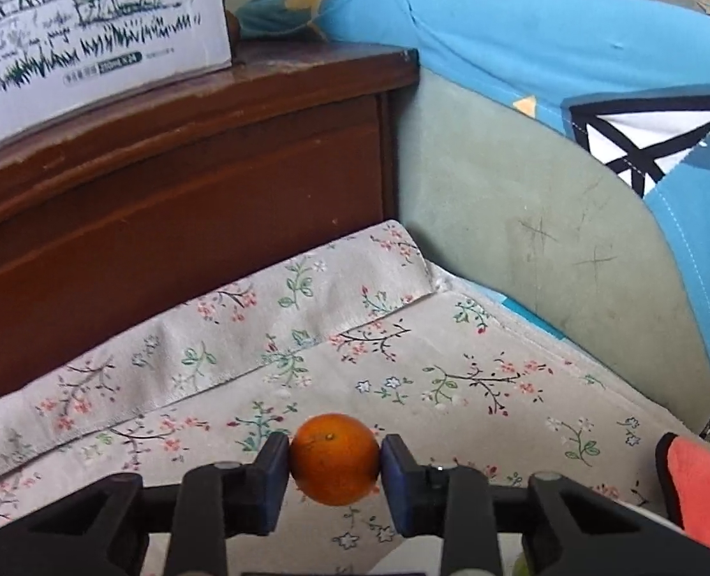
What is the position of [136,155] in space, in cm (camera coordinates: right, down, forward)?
(-12.4, -7.9, 24.6)

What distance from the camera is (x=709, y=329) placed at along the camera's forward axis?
0.222 m

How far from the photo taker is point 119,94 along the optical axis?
0.907 ft

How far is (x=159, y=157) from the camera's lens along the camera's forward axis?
0.270 m

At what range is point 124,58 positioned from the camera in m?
0.268

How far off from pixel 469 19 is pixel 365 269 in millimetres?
202

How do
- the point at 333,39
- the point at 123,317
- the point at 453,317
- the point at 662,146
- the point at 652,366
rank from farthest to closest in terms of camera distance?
1. the point at 333,39
2. the point at 453,317
3. the point at 123,317
4. the point at 652,366
5. the point at 662,146

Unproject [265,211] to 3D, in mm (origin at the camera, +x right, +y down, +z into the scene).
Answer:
(-64, -56, 339)

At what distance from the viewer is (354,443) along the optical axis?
126 mm

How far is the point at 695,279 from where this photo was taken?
0.221 meters

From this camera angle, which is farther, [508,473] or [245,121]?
[245,121]

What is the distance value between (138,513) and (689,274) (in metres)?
0.280

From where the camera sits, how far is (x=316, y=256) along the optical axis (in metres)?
0.351

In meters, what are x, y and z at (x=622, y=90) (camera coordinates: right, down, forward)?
(0.150, -0.114, 0.221)

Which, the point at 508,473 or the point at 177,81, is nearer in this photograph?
the point at 508,473

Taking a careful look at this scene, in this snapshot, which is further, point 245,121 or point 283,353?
point 283,353

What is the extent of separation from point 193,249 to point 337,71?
6.24 inches

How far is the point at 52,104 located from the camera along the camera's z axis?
249 mm

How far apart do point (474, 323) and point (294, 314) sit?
0.424 feet

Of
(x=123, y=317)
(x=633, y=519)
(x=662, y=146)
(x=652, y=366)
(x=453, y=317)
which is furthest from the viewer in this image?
(x=453, y=317)

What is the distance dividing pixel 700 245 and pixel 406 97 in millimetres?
254

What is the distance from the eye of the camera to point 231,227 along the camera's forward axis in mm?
326

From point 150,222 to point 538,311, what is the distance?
281 millimetres
